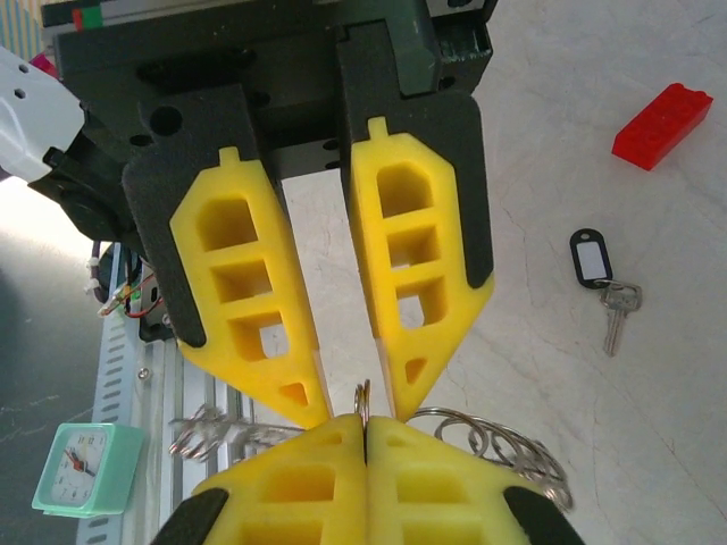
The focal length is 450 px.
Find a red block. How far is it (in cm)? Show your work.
Position in the image: (679, 108)
Opposite edges: (646, 108), (678, 141)
Apparent size = √((678 − 646)² + (141 − 108)²) = 46 px
Real size ≈ 3.4 cm
Distance = focal length × real size ÷ apparent size = 450 × 3.4 ÷ 46 = 33.3 cm
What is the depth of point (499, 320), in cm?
31.1
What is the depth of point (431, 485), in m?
0.072
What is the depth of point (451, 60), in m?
0.108
